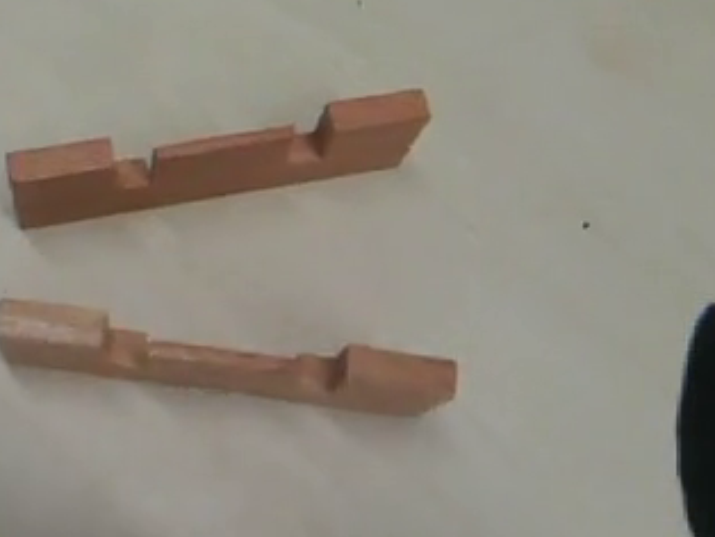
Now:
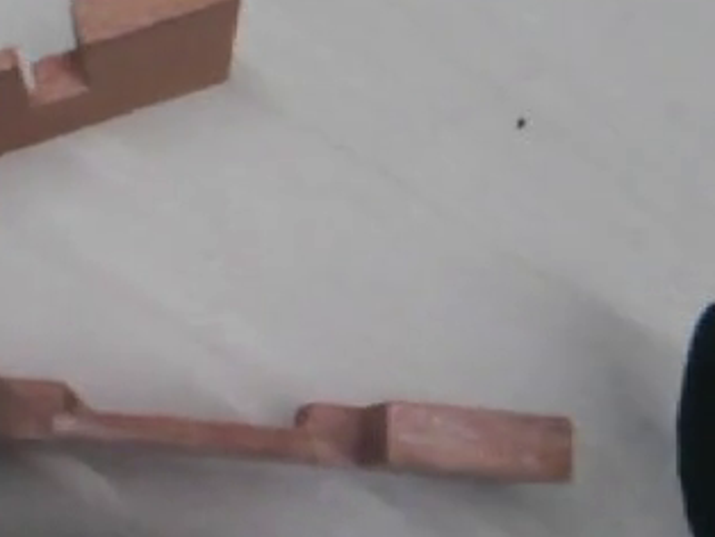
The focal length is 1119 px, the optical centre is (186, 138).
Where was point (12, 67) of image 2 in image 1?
[289, 137]
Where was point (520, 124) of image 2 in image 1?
[584, 224]
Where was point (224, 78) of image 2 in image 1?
[396, 165]
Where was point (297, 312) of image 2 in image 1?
[426, 322]
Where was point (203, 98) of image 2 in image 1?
[380, 176]
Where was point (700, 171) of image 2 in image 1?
[699, 274]
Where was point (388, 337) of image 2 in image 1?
[483, 347]
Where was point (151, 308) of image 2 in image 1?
[333, 303]
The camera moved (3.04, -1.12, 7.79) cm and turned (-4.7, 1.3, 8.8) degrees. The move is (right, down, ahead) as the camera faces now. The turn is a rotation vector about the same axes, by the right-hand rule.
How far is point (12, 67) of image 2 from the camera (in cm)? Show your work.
In image 1: (289, 137)
Lens distortion: small
With the camera's turn undone = (289, 137) rotated by (4.7, -1.3, -8.8) degrees = (255, 32)
Disparity in x = 255 - 12 = 243 px
Pixels from centre = 255 - 186 = 69 px
Depth = (focal length * move right - pixels from centre * move ahead) / disparity = (1119 * 3.04 - 69 * 7.79) / 243 = (3401.76 - 537.51) / 243 = 2864.25 / 243 = 11.8 cm
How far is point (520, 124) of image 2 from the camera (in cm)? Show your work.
In image 1: (584, 224)
Lens distortion: small
With the camera's turn undone = (584, 224) rotated by (4.7, -1.3, -8.8) degrees = (557, 73)
Disparity in y = 73 - 124 = -51 px
Pixels from centre = 73 - 138 = -65 px
Depth = (focal length * move down - pixels from centre * move ahead) / disparity = (1119 * (-1.12) - (-65) * 7.79) / (-51) = (-1253.28 - (-506.35)) / (-51) = -746.93 / (-51) = 14.6 cm
